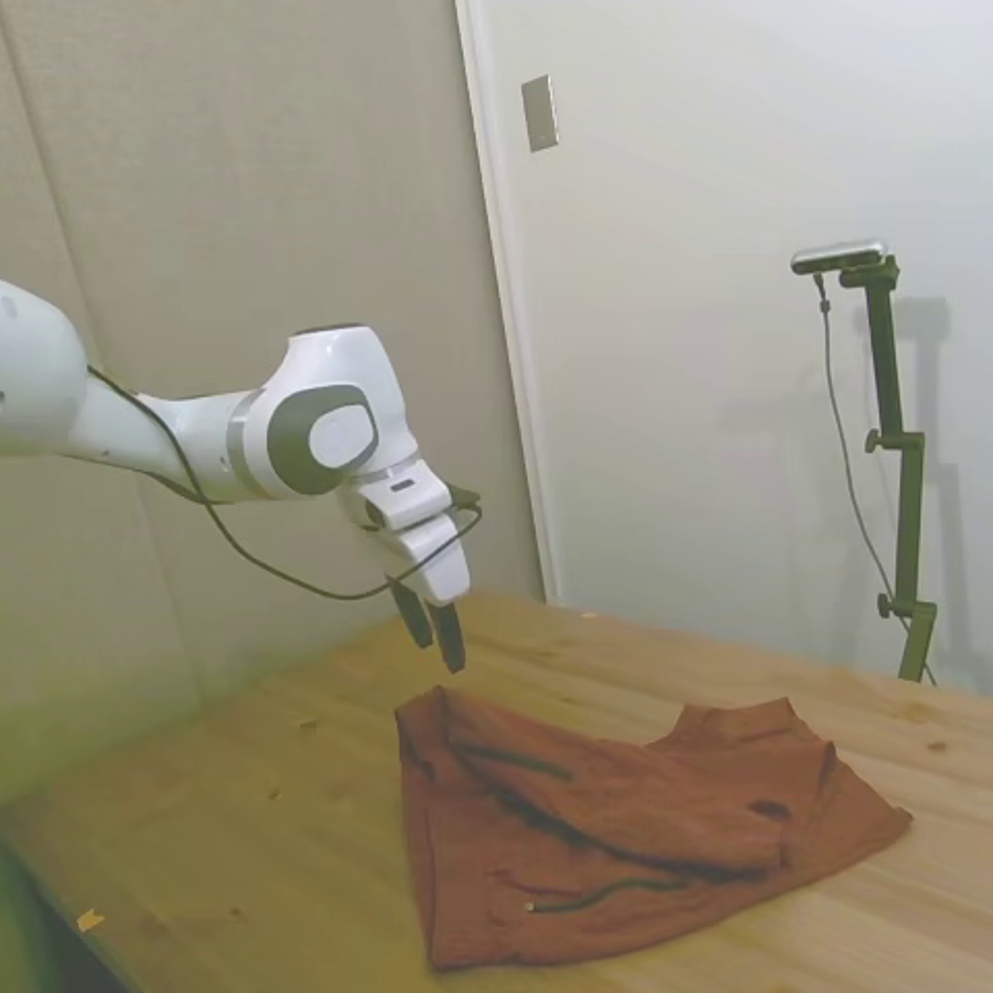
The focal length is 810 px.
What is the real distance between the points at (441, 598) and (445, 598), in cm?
0.4
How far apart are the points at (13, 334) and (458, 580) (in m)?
0.381
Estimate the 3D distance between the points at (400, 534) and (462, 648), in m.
0.158
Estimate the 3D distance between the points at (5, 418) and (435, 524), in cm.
33.5
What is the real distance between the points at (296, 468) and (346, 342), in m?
0.127
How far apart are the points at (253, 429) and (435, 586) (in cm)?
20.1
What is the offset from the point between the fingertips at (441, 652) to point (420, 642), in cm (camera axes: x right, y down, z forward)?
-2.6, -0.7, 2.1
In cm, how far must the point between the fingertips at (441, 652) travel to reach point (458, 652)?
4.5
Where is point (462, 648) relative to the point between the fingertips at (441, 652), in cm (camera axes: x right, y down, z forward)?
2.7, -1.1, -3.7
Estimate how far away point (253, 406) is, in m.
0.646
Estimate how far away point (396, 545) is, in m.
0.769
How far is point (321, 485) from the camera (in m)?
0.655
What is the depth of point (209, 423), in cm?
66.5
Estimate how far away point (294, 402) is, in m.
0.639
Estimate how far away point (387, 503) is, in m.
0.712
